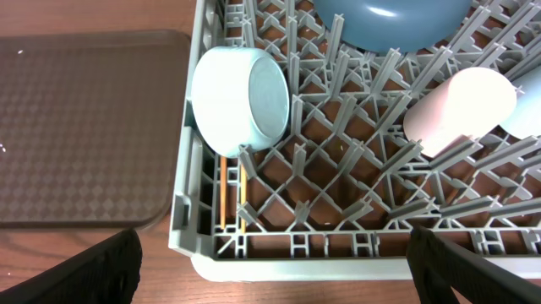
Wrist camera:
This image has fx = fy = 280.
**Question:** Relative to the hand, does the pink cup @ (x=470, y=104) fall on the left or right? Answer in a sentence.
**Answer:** The pink cup @ (x=470, y=104) lies to the gripper's right.

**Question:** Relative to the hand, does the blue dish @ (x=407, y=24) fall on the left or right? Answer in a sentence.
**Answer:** The blue dish @ (x=407, y=24) lies to the gripper's right.

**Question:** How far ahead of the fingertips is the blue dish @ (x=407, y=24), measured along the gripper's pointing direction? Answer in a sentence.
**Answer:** Along where the gripper points, the separation between its tips and the blue dish @ (x=407, y=24) is 26.4 centimetres.

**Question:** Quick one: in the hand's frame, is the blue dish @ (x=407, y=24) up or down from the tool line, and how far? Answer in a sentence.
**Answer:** The up/down move of the end effector in its own frame that lines it up with the blue dish @ (x=407, y=24) is 7.3 centimetres up.

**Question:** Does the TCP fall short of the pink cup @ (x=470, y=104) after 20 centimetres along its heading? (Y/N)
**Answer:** N

